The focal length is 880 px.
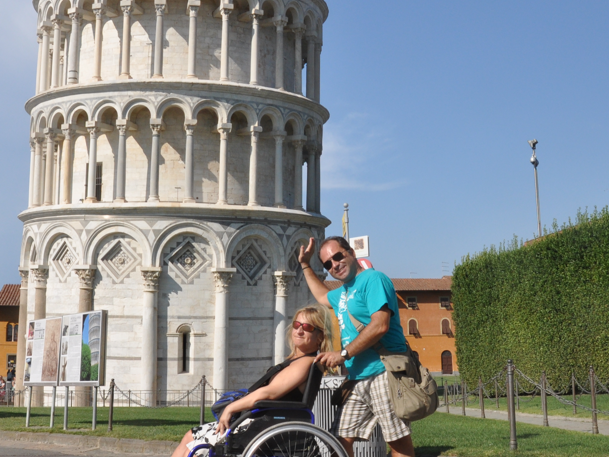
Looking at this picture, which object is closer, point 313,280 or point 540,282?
point 313,280

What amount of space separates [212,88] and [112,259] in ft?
25.1

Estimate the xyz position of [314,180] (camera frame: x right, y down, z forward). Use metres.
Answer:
(0.43, -2.11, 38.06)

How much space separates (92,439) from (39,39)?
26.1 m

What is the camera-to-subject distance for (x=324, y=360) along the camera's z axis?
7.00 metres

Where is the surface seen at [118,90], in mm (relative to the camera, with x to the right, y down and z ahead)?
(-7291, -5370, 33947)

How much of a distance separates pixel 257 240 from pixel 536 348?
445 inches

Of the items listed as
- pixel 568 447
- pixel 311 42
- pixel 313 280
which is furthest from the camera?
pixel 311 42

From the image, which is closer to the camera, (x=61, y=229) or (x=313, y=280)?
(x=313, y=280)

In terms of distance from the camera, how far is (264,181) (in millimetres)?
35995

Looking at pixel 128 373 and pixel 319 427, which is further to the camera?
pixel 128 373

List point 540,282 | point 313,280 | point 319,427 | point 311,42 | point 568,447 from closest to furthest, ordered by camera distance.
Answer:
point 319,427 < point 313,280 < point 568,447 < point 540,282 < point 311,42

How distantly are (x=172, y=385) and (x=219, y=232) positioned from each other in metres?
6.03

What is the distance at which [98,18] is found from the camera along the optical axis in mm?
34812

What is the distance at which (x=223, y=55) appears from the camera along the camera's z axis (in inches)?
1365

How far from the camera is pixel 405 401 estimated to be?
6959mm

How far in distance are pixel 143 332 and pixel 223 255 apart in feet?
13.7

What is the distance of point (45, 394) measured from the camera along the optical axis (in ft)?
115

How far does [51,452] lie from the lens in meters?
15.8

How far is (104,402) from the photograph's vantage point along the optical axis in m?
33.6

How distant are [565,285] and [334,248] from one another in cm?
2400

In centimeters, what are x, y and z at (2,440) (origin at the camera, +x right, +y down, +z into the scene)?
(-623, 436, 1844)

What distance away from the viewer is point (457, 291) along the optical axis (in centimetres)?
3942
